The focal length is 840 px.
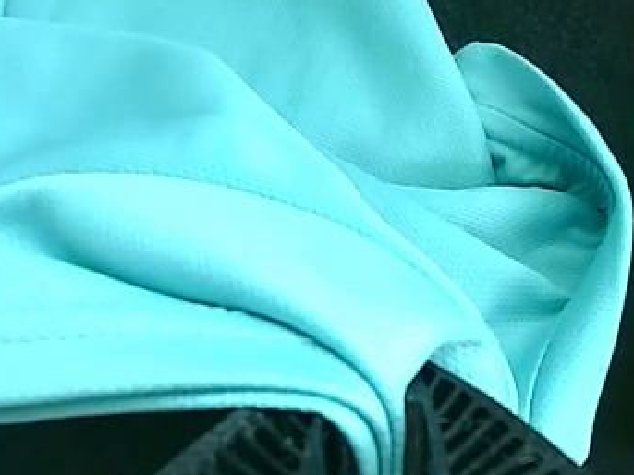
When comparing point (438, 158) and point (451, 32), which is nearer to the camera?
point (438, 158)

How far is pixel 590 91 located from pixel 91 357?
178 mm

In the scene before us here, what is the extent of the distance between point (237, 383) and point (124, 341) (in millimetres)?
19

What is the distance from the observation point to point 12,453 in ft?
0.76

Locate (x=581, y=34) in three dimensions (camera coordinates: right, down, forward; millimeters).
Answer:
(80, -62, 248)

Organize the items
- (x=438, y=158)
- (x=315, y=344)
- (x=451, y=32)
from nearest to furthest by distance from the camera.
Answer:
(x=315, y=344), (x=438, y=158), (x=451, y=32)

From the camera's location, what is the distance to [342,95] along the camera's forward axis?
197 mm

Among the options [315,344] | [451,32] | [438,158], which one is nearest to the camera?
[315,344]

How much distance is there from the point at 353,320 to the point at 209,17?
10.4 cm

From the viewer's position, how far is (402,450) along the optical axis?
12.0cm

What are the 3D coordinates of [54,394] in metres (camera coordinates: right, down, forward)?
(-0.036, 0.022, 0.122)

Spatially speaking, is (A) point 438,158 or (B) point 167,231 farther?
(A) point 438,158

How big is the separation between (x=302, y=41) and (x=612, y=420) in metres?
0.14

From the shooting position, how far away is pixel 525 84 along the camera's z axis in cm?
19.2

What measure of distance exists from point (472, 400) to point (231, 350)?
0.117 feet

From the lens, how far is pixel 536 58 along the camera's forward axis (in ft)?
0.81

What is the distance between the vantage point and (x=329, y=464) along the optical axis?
117 millimetres

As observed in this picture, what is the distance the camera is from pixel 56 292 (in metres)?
0.13

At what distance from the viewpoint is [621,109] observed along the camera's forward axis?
24.7 cm

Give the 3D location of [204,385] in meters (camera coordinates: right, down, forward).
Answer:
(-0.016, 0.021, 0.121)

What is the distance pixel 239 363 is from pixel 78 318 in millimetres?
25

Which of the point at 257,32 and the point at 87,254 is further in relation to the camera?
the point at 257,32

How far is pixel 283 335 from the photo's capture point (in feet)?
0.42
